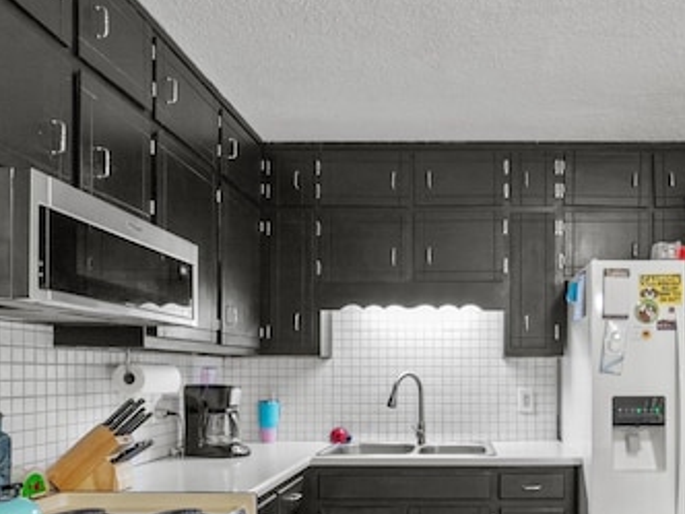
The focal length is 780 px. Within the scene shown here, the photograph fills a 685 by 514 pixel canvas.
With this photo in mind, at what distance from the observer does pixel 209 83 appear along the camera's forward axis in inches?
129

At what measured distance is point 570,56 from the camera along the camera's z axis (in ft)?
9.15

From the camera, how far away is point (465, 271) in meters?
3.90

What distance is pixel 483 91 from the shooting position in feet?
10.5

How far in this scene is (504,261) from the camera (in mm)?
3882

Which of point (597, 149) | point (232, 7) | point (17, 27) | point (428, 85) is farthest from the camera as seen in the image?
point (597, 149)

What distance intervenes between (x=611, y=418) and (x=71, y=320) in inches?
84.0

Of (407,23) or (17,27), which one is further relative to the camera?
(407,23)

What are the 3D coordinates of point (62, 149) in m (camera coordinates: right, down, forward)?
(-0.69, -0.26, 2.10)

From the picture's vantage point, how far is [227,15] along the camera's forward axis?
2.66 m

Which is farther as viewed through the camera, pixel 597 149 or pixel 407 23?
pixel 597 149

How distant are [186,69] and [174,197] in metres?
0.50

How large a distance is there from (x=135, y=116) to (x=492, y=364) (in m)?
2.33

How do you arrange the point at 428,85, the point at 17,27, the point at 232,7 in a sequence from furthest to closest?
the point at 428,85 > the point at 232,7 > the point at 17,27

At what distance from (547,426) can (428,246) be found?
116 centimetres

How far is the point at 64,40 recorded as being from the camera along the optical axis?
216 cm

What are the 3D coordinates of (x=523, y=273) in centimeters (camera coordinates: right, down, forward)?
(91, 8, 387)

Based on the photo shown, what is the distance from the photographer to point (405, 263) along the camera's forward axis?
12.9 feet

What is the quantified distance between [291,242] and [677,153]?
1.98m

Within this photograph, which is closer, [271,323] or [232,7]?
[232,7]

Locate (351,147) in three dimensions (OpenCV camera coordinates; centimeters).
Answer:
(6, -55, 404)

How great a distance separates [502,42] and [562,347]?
173 cm

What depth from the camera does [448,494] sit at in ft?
11.4
